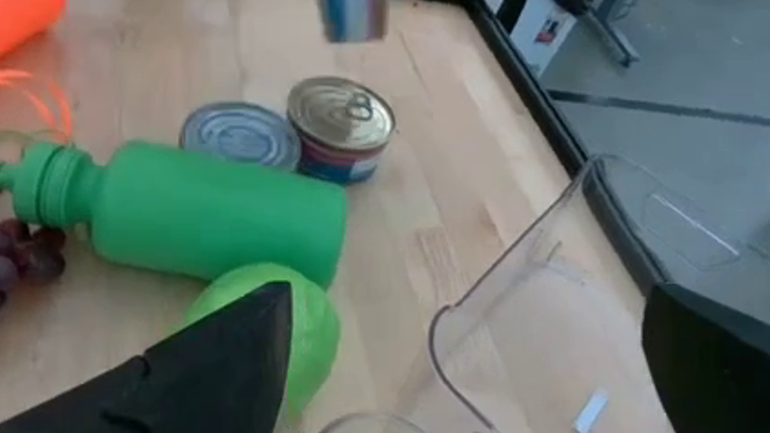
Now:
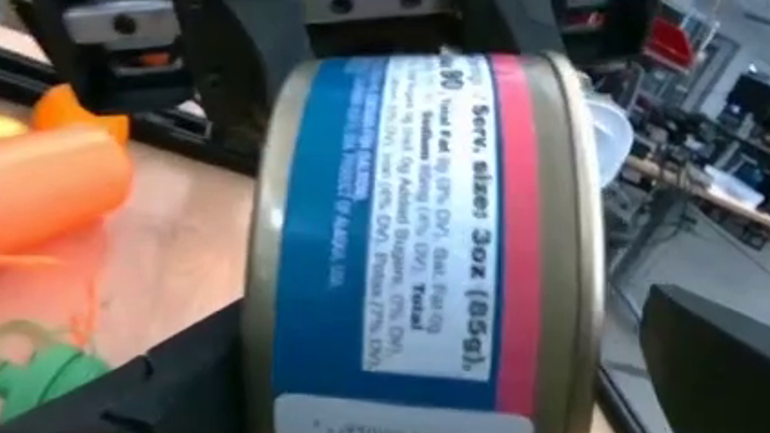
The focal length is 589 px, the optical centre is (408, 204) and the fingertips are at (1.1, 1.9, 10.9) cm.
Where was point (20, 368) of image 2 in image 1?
[15, 165]
